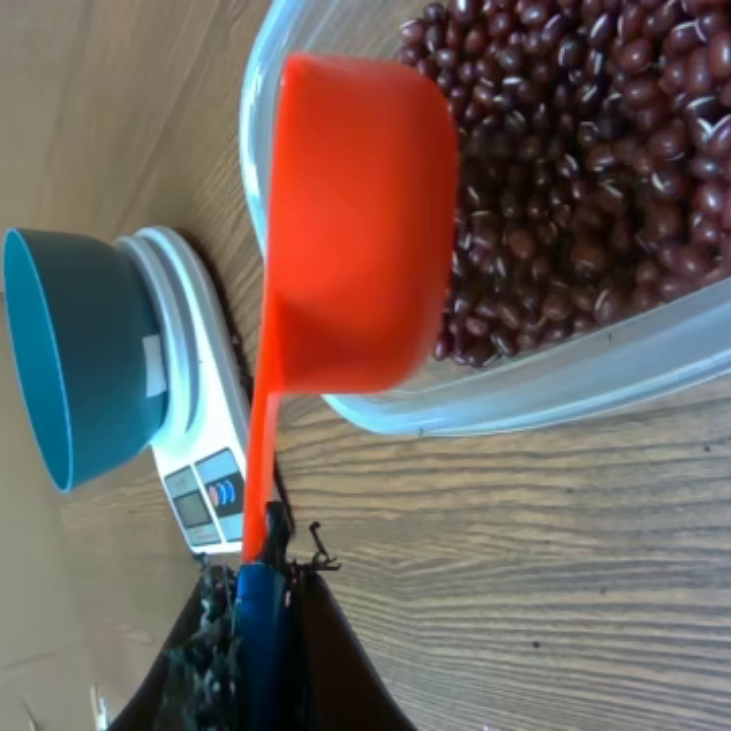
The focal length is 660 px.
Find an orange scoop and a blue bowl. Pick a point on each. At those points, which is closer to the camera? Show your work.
Orange scoop: at (362, 169), depth ≈ 10.3 cm
Blue bowl: at (78, 305), depth ≈ 35.1 cm
Depths: 10.3 < 35.1
Closer: orange scoop
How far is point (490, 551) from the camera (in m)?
0.24
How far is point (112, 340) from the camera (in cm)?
35.9
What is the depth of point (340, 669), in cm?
6.4
